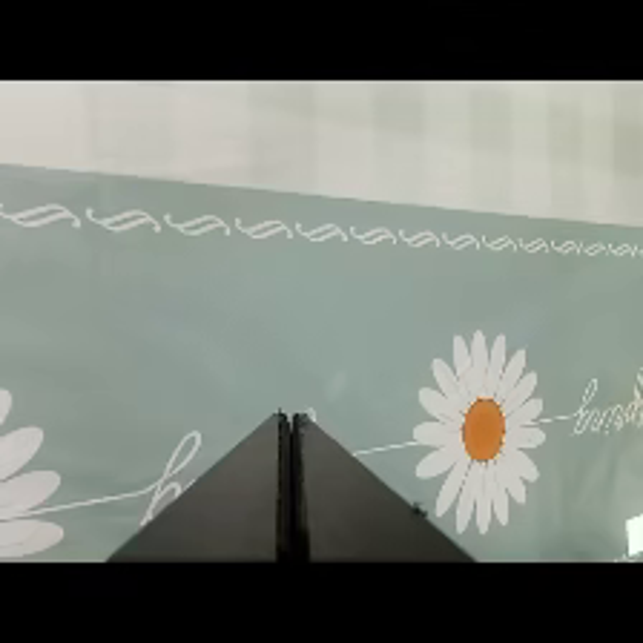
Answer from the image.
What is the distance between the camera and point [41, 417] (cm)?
26.6 cm.

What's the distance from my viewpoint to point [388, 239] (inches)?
14.8 in.

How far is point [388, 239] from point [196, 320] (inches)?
5.0 in.

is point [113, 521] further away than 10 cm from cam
Yes.

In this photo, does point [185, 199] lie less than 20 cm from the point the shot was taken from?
No.

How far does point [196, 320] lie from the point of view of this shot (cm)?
30.7 cm.

